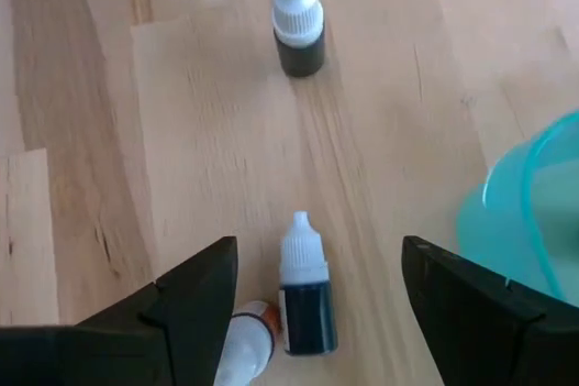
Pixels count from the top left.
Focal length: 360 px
- If the green translucent tray at (548,199) gets towed away from the middle of the image, which side goes first, right or left? Answer in JSON.
- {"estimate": "right"}
- Would the test x < width / 2 evaluate to true for the green translucent tray at (548,199)? Answer in JSON.
- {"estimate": "no"}
